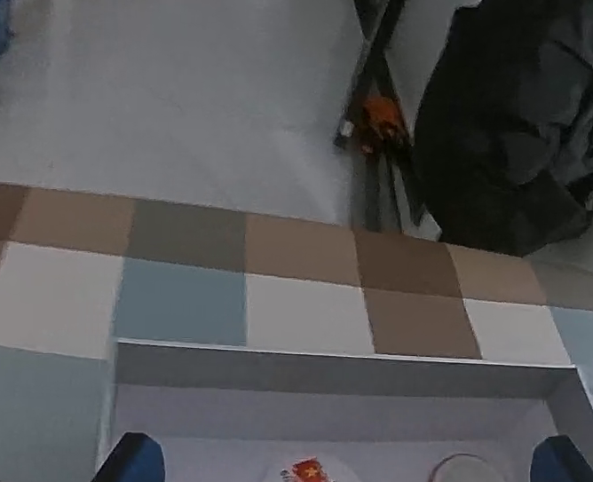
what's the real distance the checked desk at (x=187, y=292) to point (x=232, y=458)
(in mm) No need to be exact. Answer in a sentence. The distance is about 91 millimetres.
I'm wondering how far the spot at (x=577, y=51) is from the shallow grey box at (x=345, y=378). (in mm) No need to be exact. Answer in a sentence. My estimate is 374 millimetres.
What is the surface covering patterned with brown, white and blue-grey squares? A checkered tablecloth
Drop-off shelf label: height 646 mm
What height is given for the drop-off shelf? 646 mm
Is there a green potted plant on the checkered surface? No
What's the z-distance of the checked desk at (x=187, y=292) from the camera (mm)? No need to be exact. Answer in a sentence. The camera is 265 millimetres from the checked desk at (x=187, y=292).
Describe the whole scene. A shallow, open, pale grey box sits on a surface with a checkered pattern of brown, white and blue-grey, and round pale items are partly visible inside it. Beyond the edge of the surface is a grey floor with a dark fabric item and some dark bars with something orange near them. Dark gripper tips show at the lower left and right.
